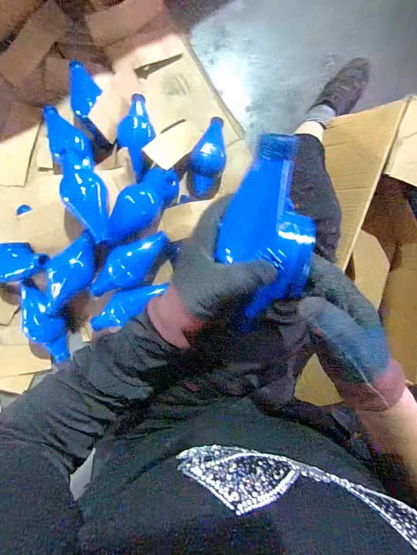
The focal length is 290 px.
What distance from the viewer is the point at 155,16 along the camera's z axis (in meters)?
0.687

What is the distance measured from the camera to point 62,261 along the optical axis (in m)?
0.569

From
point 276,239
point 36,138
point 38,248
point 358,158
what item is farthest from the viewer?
point 36,138

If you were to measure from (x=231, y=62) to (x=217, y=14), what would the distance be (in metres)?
0.121

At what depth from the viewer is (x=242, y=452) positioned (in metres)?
0.217

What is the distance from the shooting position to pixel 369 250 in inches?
23.79

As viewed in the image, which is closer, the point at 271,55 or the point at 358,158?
the point at 358,158

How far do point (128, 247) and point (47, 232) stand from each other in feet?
0.626

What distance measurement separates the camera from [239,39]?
755mm

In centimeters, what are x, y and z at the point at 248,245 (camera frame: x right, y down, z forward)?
(3.5, -2.8, 25.5)

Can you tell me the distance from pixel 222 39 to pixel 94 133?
0.426 meters

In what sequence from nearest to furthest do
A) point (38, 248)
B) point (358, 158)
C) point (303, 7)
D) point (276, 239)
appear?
point (276, 239), point (358, 158), point (38, 248), point (303, 7)

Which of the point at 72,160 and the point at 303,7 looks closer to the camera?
the point at 72,160

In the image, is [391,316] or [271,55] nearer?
[391,316]

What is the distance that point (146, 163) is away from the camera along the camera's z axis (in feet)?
2.240

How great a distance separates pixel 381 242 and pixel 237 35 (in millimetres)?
646

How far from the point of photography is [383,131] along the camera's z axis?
52.5 centimetres

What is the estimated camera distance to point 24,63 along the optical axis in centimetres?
69.1

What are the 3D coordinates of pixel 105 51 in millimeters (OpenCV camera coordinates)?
(-240, -527, 674)

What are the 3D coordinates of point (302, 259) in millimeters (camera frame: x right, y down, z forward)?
(79, -15, 242)

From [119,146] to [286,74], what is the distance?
1.616 ft

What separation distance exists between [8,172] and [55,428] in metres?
0.659

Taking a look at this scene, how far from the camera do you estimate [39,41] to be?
683 mm
